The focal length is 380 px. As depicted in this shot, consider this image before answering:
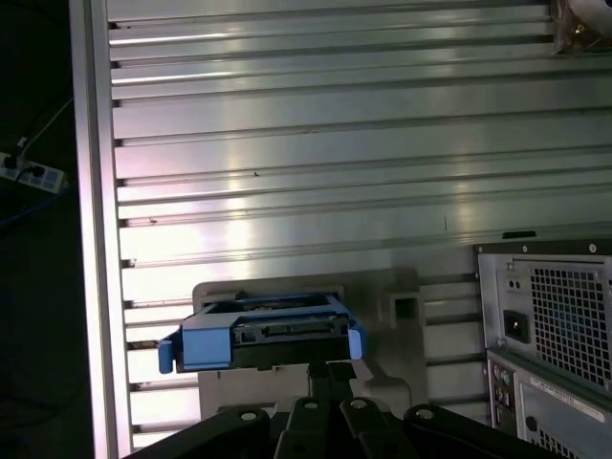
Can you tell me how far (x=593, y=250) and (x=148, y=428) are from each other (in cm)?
39.7

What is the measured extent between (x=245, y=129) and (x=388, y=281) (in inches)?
8.12

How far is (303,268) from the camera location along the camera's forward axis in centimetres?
37.2

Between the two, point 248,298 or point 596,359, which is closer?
point 596,359

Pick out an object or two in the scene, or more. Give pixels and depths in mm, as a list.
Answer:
- disk [263,330]: 216 mm

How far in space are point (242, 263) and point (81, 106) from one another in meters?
0.222

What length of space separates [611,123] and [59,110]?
4.520 feet

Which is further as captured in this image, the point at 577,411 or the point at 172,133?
the point at 172,133

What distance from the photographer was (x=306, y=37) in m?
0.383

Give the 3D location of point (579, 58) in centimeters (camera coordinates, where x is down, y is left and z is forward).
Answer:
(-18.2, -28.6, 38.9)

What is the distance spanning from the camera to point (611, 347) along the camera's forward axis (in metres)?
0.231

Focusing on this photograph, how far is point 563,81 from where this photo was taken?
388mm

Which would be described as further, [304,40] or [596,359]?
[304,40]

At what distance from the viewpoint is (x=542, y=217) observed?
0.382 meters

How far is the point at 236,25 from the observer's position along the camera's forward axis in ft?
1.252

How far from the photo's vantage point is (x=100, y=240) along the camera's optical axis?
0.371 m

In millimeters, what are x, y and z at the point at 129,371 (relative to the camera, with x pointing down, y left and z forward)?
(133, 168, 364)

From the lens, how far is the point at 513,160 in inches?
15.09
